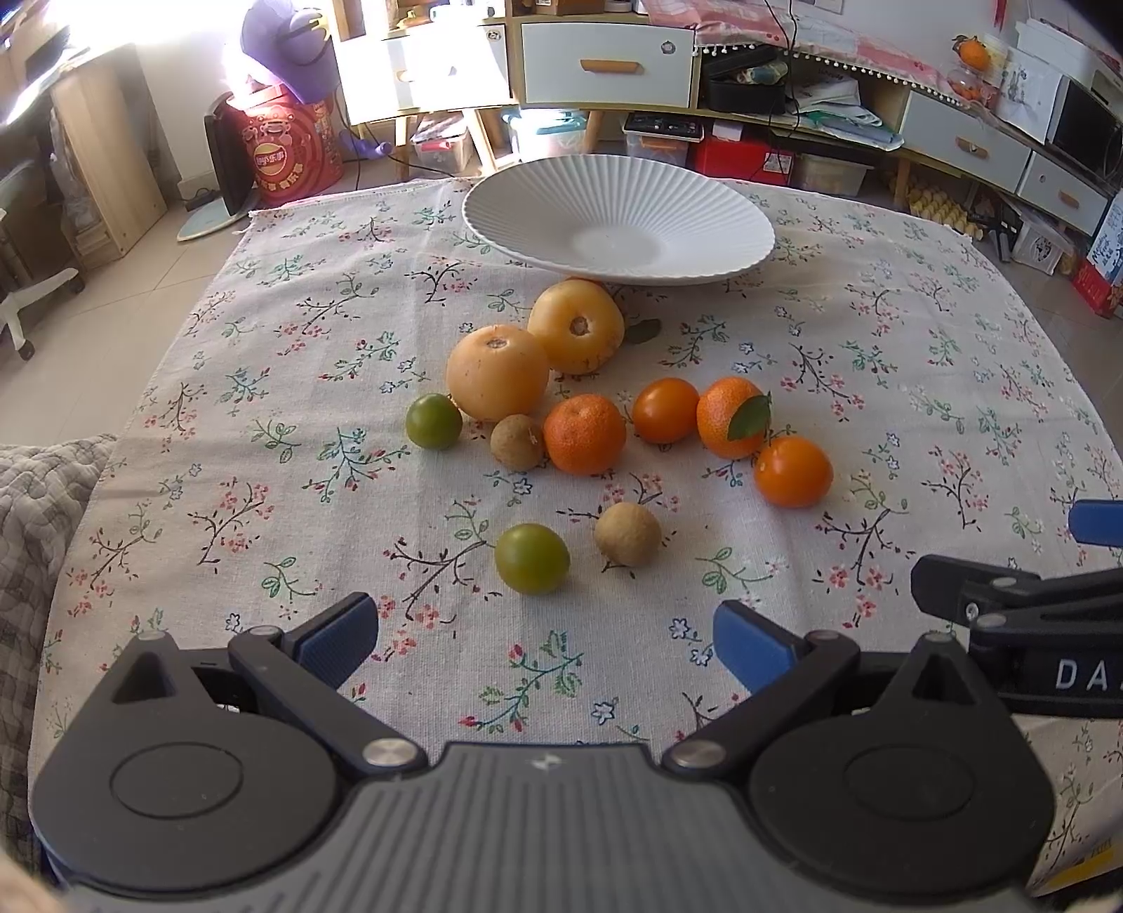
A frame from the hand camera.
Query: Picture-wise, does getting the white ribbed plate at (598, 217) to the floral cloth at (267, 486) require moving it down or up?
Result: down
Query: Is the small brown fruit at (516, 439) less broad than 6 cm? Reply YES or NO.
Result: YES
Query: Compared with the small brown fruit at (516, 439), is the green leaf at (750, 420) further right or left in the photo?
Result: right
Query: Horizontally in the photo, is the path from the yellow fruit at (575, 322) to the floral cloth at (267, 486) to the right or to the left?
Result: left
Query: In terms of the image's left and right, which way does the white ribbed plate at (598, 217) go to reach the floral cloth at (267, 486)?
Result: left
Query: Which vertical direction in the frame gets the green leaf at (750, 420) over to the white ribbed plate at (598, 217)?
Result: up
